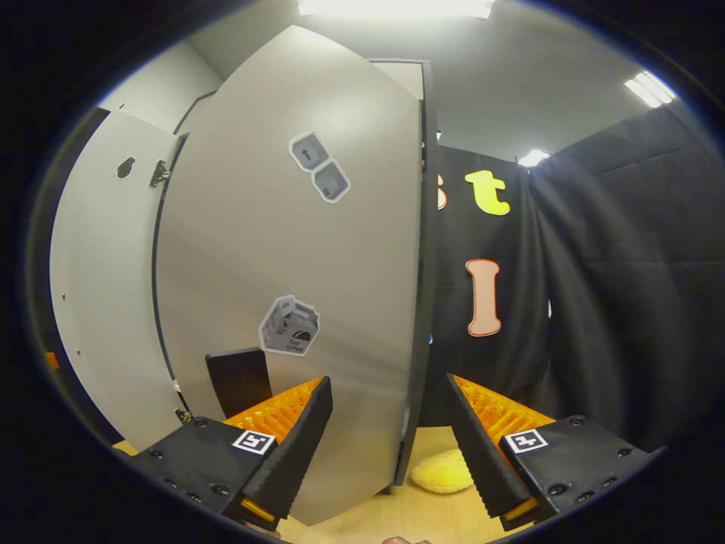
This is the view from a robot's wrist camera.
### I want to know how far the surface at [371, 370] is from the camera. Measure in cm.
25.4 cm.

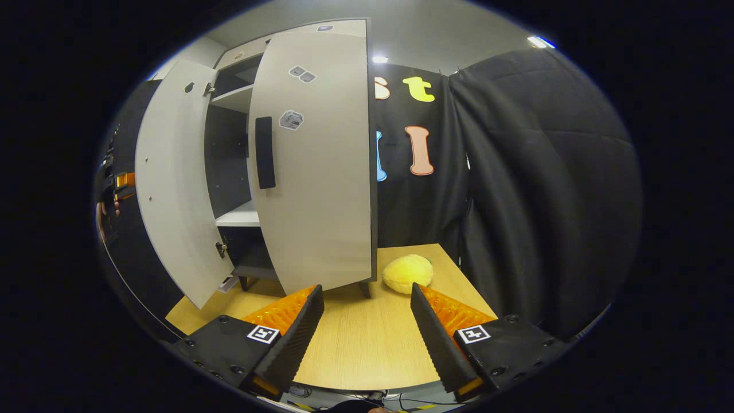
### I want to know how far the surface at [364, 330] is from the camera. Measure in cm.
47.8 cm.

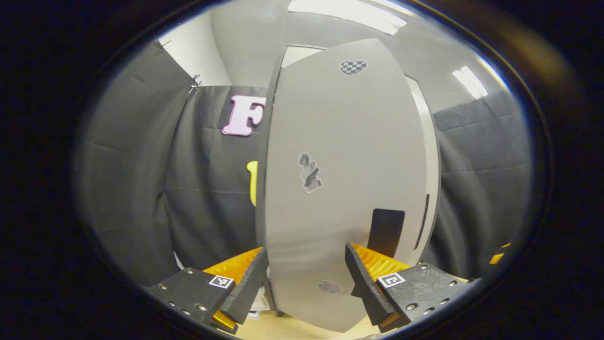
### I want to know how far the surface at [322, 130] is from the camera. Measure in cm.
21.6 cm.

